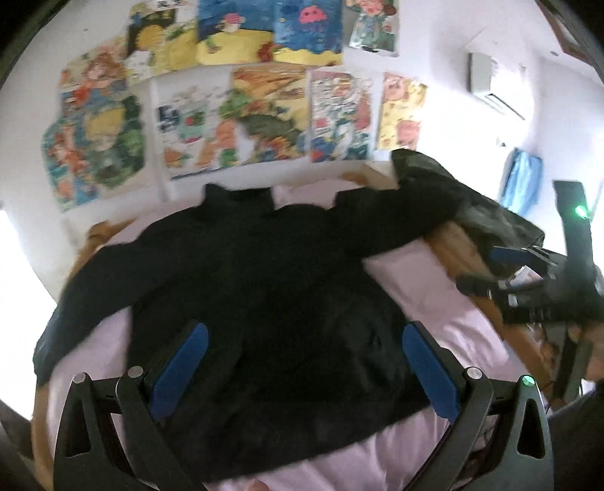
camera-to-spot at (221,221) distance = 58.3 centimeters
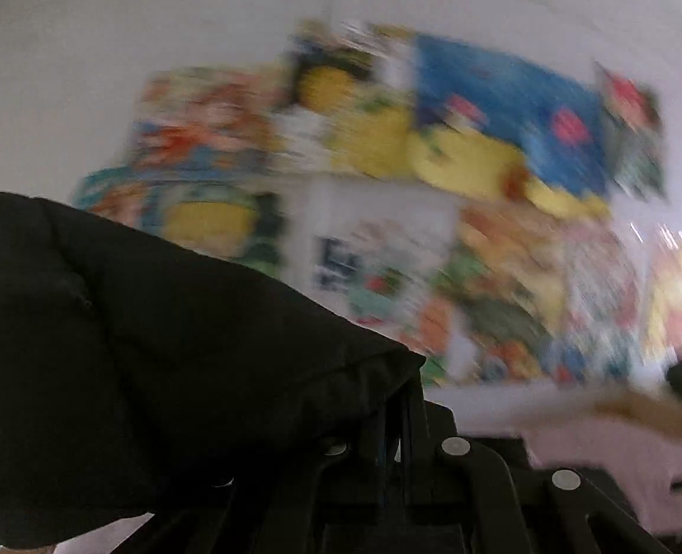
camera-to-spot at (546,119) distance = 65.8 centimeters
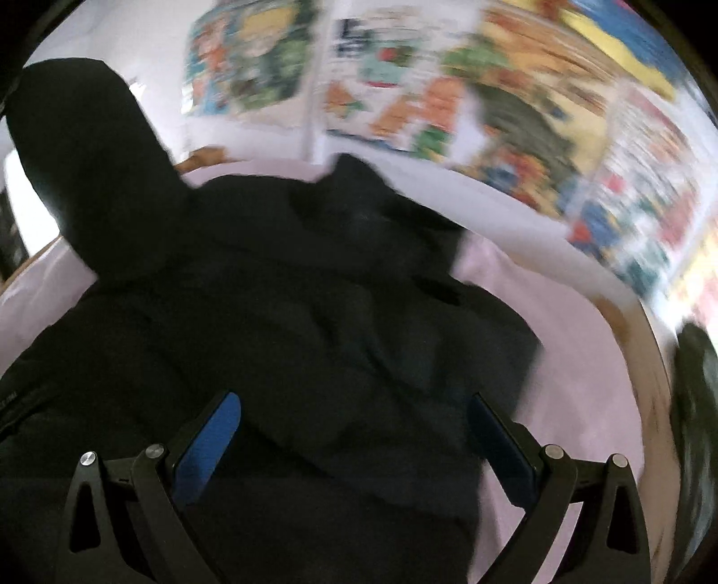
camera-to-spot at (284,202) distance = 35.8 centimeters
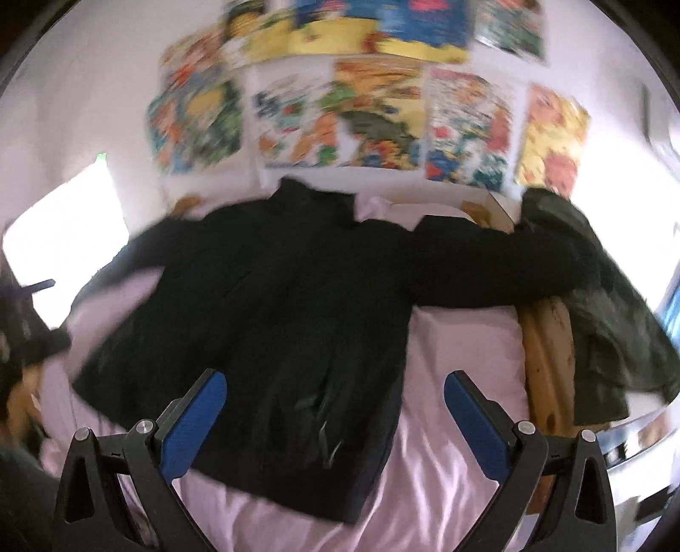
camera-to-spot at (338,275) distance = 51.0 centimeters
